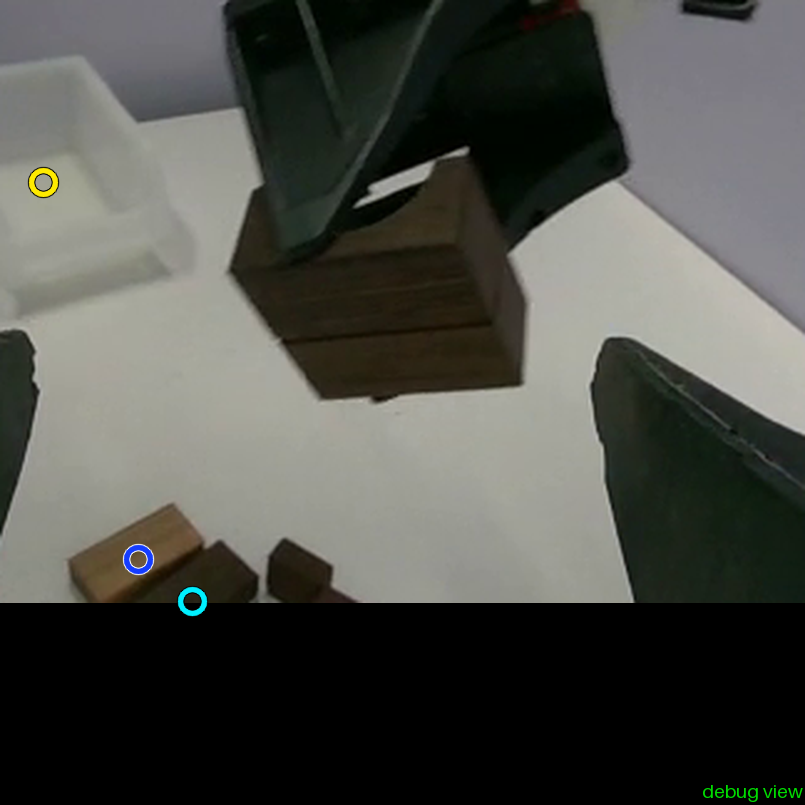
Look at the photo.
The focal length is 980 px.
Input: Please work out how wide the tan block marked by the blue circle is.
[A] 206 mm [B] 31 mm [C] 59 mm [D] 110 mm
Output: B
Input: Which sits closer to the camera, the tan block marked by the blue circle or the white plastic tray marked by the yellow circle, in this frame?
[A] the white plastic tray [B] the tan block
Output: B
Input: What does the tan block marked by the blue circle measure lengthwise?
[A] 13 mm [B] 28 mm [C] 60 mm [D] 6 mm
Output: C
